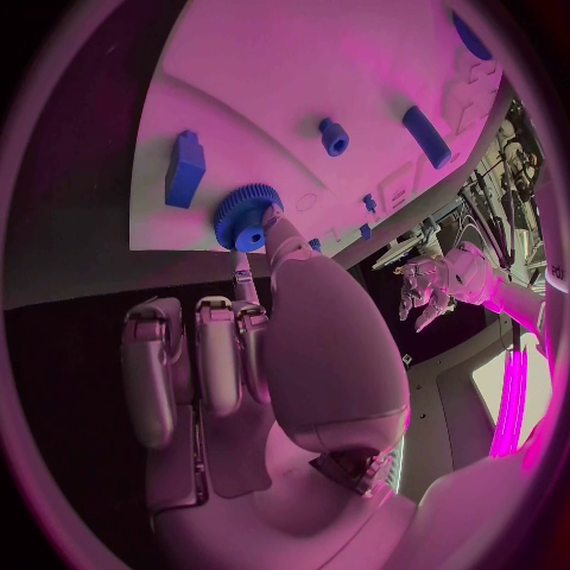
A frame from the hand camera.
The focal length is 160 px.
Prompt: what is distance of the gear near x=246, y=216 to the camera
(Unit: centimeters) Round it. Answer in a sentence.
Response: Looking through the camera, the gear near x=246, y=216 is about 11 centimeters away.

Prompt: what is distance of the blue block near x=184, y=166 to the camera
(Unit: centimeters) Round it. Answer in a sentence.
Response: Looking through the camera, the blue block near x=184, y=166 is about 5 centimeters away.

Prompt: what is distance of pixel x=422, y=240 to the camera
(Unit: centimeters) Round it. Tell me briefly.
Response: Looking through the camera, pixel x=422, y=240 is about 117 centimeters away.

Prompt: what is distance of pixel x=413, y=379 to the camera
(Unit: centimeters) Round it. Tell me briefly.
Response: Looking through the camera, pixel x=413, y=379 is about 169 centimeters away.

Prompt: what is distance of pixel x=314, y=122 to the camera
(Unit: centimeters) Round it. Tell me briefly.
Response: Looking through the camera, pixel x=314, y=122 is about 7 centimeters away.

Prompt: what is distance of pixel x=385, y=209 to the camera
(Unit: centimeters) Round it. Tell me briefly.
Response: Looking through the camera, pixel x=385, y=209 is about 24 centimeters away.

